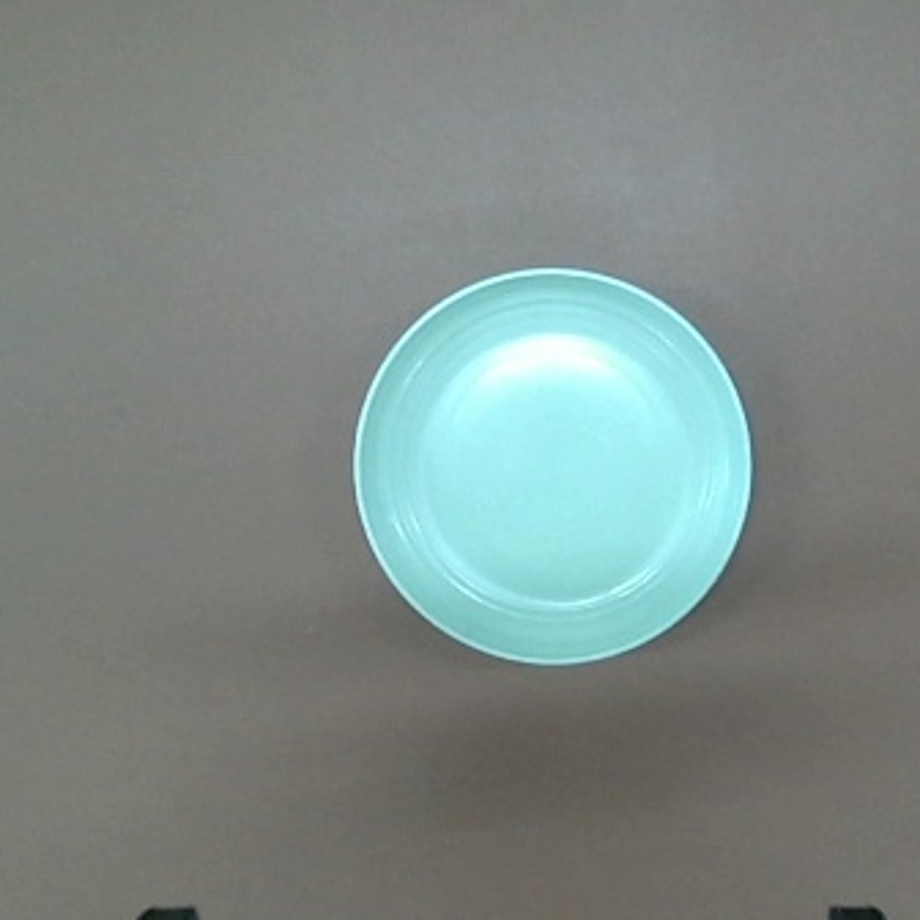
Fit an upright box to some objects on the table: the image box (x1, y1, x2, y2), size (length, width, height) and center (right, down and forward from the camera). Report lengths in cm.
1. blue plate: [353, 268, 750, 665], [19.3, 19.3, 2.0], [4.8, 0.5, 54.2] cm

